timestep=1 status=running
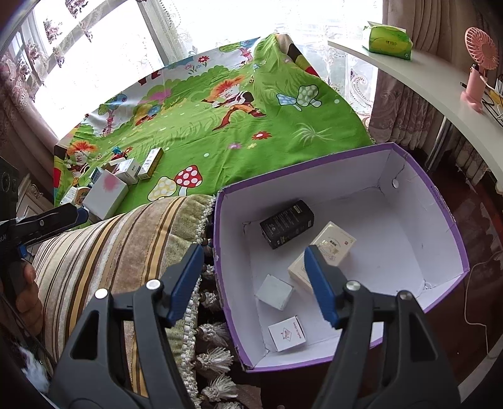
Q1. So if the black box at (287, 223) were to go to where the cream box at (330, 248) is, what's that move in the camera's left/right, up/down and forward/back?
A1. Right by 5.4 cm / down by 3.0 cm / back by 5.0 cm

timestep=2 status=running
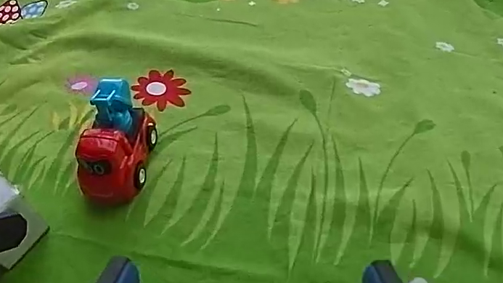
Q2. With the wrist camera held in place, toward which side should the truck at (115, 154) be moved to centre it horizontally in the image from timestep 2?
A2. Right

